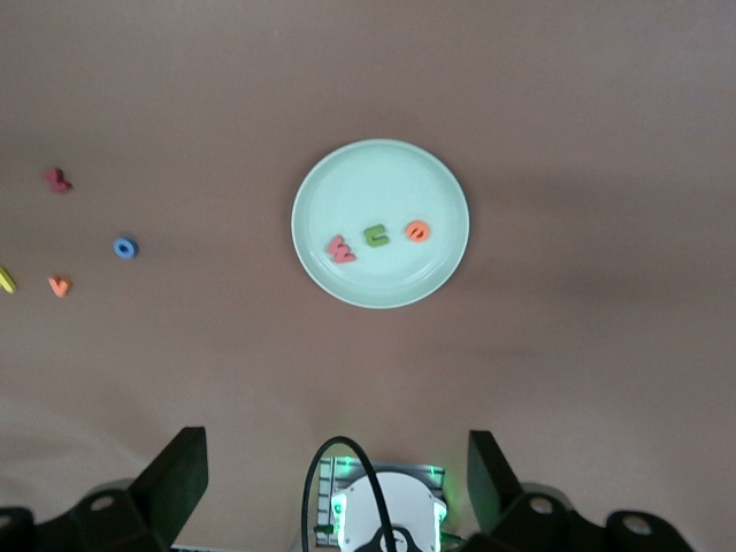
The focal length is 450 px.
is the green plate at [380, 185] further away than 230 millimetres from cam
Yes.
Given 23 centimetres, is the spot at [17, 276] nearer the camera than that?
No.
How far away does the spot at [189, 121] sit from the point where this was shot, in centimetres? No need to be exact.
48 centimetres.
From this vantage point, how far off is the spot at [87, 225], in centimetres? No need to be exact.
54 centimetres.
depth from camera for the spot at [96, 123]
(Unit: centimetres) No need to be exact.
49 centimetres.
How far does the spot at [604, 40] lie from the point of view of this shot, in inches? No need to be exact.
17 inches.
